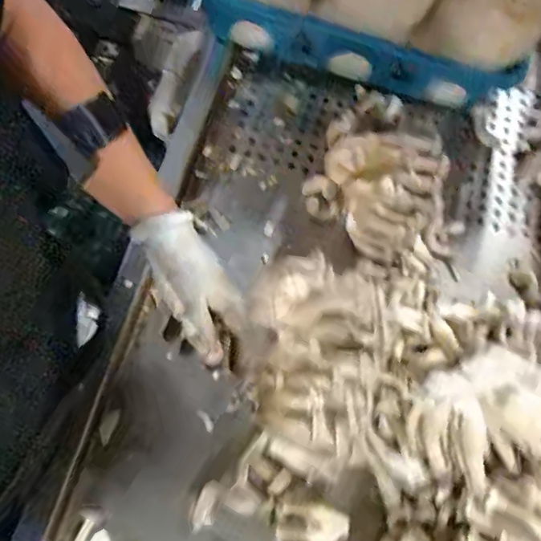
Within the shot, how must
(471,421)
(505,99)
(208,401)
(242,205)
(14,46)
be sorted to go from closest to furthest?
(14,46) < (471,421) < (208,401) < (242,205) < (505,99)

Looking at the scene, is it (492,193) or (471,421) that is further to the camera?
(492,193)

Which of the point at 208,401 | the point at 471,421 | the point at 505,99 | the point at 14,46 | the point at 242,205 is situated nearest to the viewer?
the point at 14,46

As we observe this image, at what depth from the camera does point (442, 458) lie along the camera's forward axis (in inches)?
20.06

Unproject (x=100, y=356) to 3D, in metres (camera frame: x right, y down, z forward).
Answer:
(-0.170, 0.087, 0.522)

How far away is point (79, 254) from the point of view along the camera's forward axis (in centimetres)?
51.2

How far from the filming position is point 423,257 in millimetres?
661

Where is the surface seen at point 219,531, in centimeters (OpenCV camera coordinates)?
(-5.2, 26.7, 53.1)

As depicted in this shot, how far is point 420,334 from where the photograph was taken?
59.0 centimetres

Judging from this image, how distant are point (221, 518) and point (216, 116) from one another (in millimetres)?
498

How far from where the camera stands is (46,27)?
40.6cm

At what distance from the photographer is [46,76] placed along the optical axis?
1.364 ft

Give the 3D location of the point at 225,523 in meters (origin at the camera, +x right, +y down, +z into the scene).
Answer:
(-0.046, 0.263, 0.539)

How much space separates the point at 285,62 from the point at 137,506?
0.60m

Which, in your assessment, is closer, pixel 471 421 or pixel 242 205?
pixel 471 421

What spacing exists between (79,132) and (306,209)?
1.038 ft

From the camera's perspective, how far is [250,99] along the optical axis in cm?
72.8

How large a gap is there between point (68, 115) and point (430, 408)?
428mm

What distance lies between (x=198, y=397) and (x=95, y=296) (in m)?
0.16

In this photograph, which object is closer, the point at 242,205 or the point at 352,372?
the point at 352,372

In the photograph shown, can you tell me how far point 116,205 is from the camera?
0.47 metres

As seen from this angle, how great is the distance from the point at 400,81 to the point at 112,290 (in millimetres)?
483

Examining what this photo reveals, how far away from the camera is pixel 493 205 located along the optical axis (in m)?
0.71
